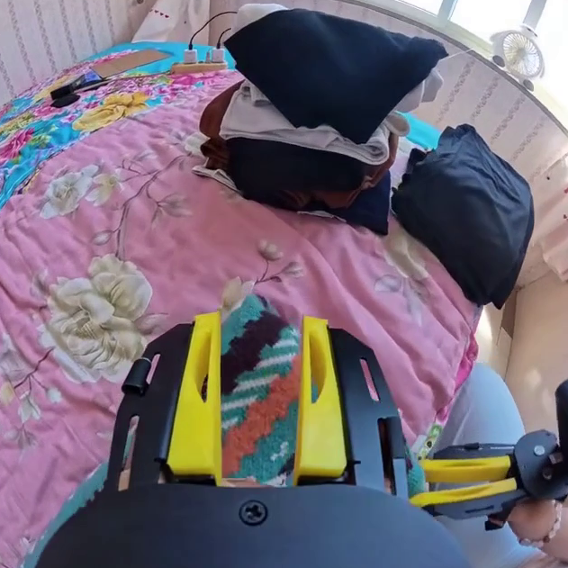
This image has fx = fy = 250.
<question>How much farther from the viewer is the pink quilt near (125,233) than pixel (94,413) (inches)?</question>
<answer>~4.3 inches</answer>
<question>Please give distance of pixel (175,320) from the pink quilt near (125,233). (Unit: inches)</question>
<answer>~6.5 inches</answer>
<question>Given pixel (453,277) and pixel (446,342), return the one closer to the camera.</question>
<answer>Pixel (446,342)</answer>
